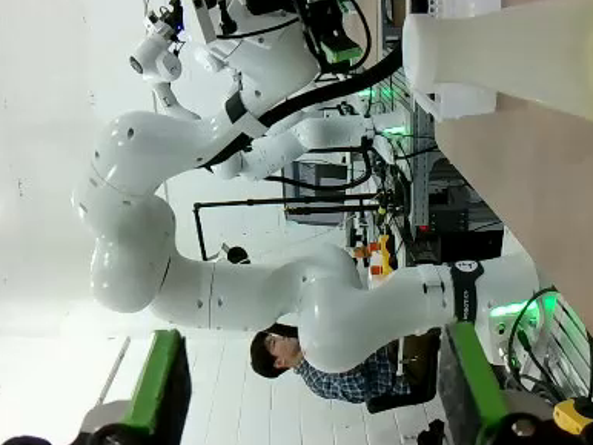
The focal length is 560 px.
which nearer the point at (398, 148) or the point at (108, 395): point at (398, 148)
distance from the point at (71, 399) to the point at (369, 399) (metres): 2.0
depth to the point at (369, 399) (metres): 2.6
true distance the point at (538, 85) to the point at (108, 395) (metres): 3.6
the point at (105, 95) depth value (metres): 4.5
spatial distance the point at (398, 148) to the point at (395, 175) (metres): 0.2
